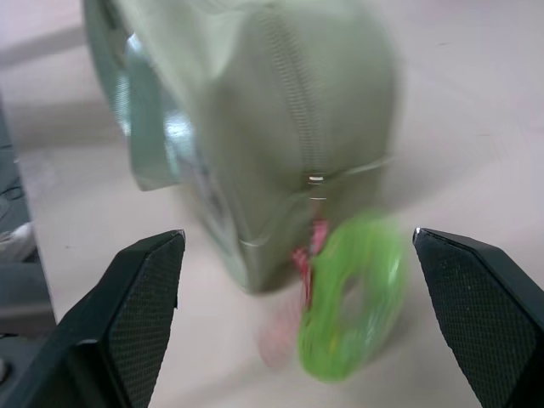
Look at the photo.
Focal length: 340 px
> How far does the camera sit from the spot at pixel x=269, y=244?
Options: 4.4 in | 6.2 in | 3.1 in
6.2 in
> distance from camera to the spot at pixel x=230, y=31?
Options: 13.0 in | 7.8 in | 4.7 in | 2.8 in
4.7 in
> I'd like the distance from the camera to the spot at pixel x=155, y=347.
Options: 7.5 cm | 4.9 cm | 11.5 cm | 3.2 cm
7.5 cm
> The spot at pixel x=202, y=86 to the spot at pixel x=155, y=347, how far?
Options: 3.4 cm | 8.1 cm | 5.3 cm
8.1 cm
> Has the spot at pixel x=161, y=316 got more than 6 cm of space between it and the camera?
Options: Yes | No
Yes
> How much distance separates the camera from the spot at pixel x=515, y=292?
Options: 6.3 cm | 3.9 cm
6.3 cm
